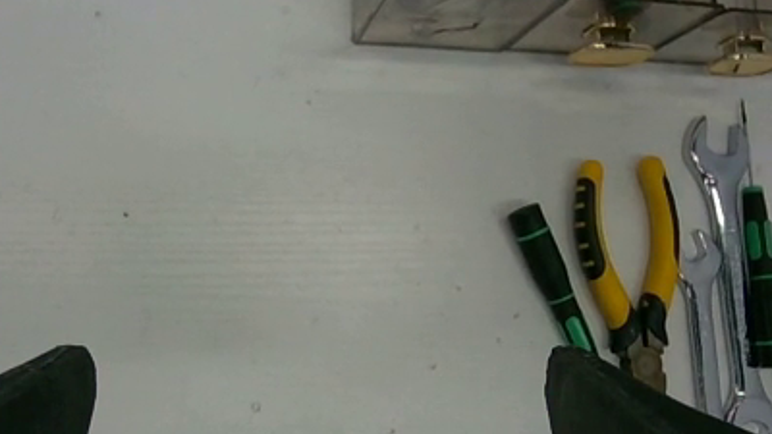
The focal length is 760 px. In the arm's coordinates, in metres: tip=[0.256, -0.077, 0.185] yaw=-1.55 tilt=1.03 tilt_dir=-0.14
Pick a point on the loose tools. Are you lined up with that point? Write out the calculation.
Loose tools: pixel (705, 296)
Where the gripper would land, going straight down: (229, 367)
Gap right in the image ≈ 0.246 m
Gap up in the image ≈ 0.036 m
Image right, in the arm's axes = (cos(yaw), sin(yaw)) = (cos(-1.55), sin(-1.55)) = (0.021, -1.000)
Image up, in the arm's axes = (-sin(yaw), cos(yaw)) = (1.000, 0.021)
Move = gap right * image right + gap up * image up = 0.246 * (0.021, -1.000) + 0.036 * (1.000, 0.021) = (0.041, -0.245) m
Target = tip + move = (0.256, -0.077) + (0.041, -0.245) = (0.297, -0.322) m
Length of the move = sqrt(0.041^2 + (-0.245)^2) = 0.248 m
Lined up (within 0.02 m)? 0.248 >= 0.02, so no
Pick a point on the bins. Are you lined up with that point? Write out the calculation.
Bins: pixel (458, 14)
Where the gripper would land, going straight down: (229, 367)
Gap right in the image ≈ 0.092 m
Gap up in the image ≈ 0.150 m
Image right, in the arm's axes = (cos(yaw), sin(yaw)) = (cos(-1.55), sin(-1.55)) = (0.021, -1.000)
Image up, in the arm's axes = (-sin(yaw), cos(yaw)) = (1.000, 0.021)
Move = gap right * image right + gap up * image up = 0.092 * (0.021, -1.000) + 0.150 * (1.000, 0.021) = (0.152, -0.089) m
Target = tip + move = (0.256, -0.077) + (0.152, -0.089) = (0.408, -0.166) m
Length of the move = sqrt(0.152^2 + (-0.089)^2) = 0.176 m
Lined up (within 0.02 m)? 0.176 >= 0.02, so no
